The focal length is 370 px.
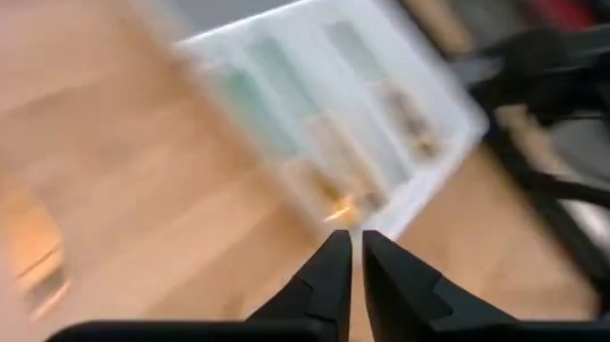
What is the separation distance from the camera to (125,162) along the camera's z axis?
0.31 metres

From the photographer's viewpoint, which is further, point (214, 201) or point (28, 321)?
point (214, 201)

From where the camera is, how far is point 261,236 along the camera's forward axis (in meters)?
0.34

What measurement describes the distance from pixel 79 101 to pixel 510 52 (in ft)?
1.66

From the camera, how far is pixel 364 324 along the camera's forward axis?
0.35 meters

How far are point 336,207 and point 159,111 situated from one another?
0.19 metres

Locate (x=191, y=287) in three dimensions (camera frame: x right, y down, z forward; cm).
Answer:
(-9.1, 9.3, 29.4)

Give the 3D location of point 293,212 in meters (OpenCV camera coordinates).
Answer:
(-0.011, 0.041, 0.365)

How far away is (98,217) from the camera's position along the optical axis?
28.5cm

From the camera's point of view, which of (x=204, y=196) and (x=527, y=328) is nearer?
(x=527, y=328)

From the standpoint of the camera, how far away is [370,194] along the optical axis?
410mm

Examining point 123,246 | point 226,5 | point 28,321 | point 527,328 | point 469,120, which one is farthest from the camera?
point 469,120

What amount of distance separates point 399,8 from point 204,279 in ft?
1.70

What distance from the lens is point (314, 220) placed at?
1.119 feet

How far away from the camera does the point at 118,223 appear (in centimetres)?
29.0

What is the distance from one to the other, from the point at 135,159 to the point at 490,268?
0.43 m

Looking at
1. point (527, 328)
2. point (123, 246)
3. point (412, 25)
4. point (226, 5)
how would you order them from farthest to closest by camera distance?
point (412, 25), point (226, 5), point (123, 246), point (527, 328)

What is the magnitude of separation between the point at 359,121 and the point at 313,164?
103mm

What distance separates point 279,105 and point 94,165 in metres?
0.18

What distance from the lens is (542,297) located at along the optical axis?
0.49m

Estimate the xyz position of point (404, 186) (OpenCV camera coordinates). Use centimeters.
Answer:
(12.0, 1.9, 44.0)

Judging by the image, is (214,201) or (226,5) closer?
(214,201)

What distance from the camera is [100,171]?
0.984 ft
